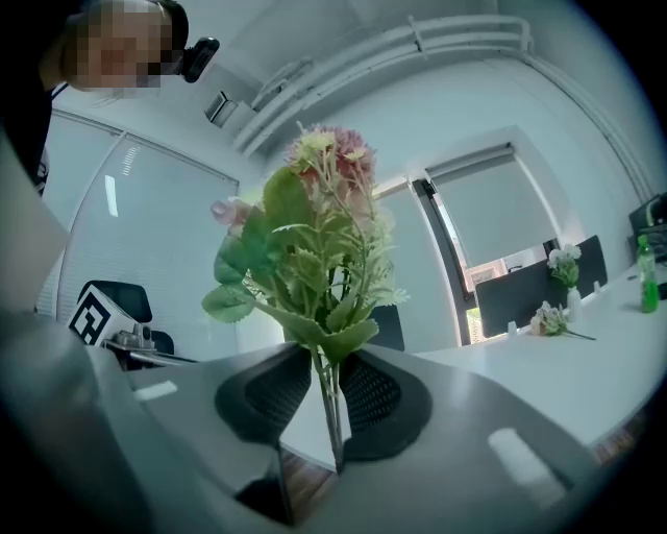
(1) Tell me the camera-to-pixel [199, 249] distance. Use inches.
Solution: 35.9
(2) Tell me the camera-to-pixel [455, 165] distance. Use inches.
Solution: 28.7
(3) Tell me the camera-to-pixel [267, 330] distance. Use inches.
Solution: 46.2
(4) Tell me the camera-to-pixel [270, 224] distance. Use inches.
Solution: 3.3
